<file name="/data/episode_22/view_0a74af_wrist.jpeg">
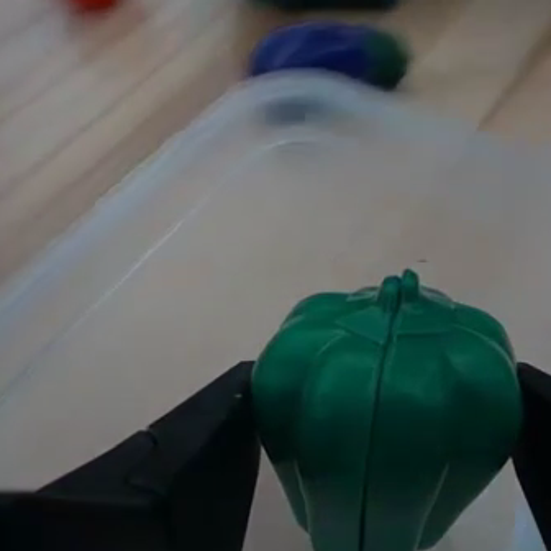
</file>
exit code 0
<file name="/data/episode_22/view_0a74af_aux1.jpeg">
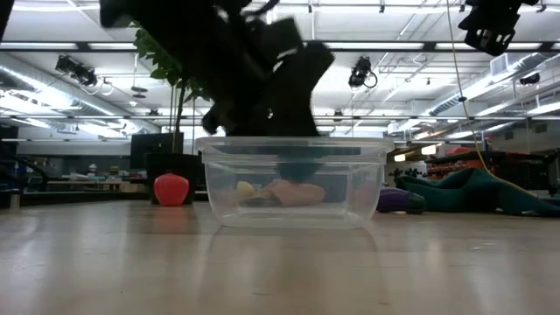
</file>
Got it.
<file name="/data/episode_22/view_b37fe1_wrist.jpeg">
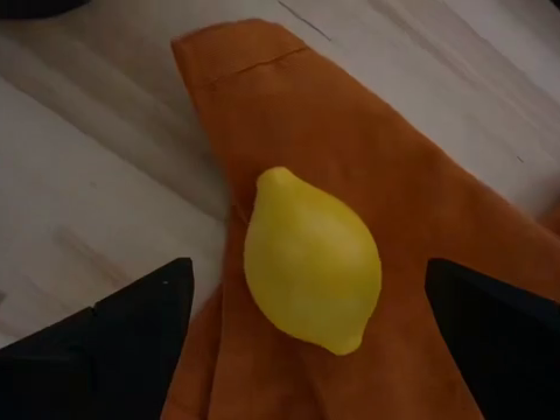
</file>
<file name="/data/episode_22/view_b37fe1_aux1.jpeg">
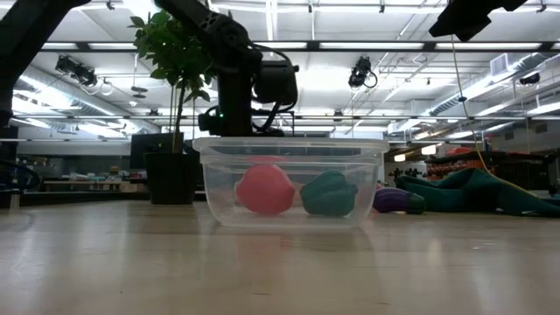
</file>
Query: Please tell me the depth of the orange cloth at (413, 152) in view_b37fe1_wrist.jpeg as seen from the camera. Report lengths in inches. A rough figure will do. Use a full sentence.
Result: Relative to the camera, the orange cloth at (413, 152) in view_b37fe1_wrist.jpeg sits at a depth of 5 inches.
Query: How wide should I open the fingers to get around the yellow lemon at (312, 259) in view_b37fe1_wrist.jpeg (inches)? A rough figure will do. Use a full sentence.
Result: The physical width of the yellow lemon at (312, 259) in view_b37fe1_wrist.jpeg comes out to 2 inches.
